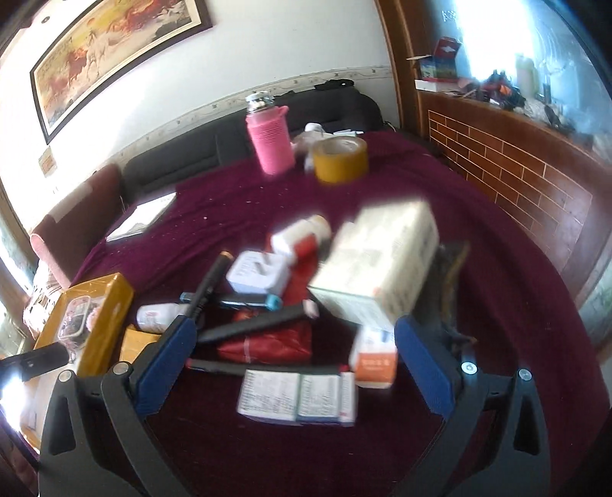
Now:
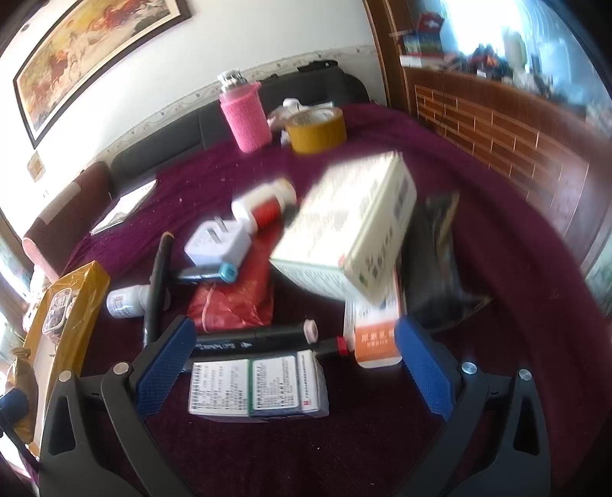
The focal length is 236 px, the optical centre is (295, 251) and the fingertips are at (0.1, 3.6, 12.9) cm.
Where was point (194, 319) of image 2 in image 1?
[235, 341]
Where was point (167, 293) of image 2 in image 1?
[202, 314]
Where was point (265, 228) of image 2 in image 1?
[303, 261]
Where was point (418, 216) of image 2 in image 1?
[436, 256]
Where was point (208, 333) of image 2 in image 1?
[251, 355]
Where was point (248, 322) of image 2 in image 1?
[290, 348]
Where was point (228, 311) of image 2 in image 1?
[272, 338]
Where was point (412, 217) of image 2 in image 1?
[432, 257]
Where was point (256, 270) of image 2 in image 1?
[296, 300]
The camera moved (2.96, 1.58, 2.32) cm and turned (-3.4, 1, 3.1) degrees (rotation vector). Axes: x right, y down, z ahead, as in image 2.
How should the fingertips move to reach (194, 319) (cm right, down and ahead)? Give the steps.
In image 1: (235, 341)
Lens distortion: too large to triangulate
Depth ≈ 16.7 cm
Right of the camera ≈ -7.9 cm
Down from the camera ≈ 5.3 cm
Offset = (right, down, depth) − fingertips = (-7.9, 5.3, 16.7) − (0.1, 3.6, 12.9) = (-8.0, 1.7, 3.8) cm
Between the fingers? no
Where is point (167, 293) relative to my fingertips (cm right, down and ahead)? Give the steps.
In image 1: (202, 314)
Lens distortion: too large to triangulate
Depth ≈ 19.9 cm
Right of the camera ≈ -12.2 cm
Down from the camera ≈ 4.0 cm
Offset = (right, down, depth) − fingertips = (-12.2, 4.0, 19.9) − (0.1, 3.6, 12.9) = (-12.3, 0.4, 7.0) cm
Between the fingers? no
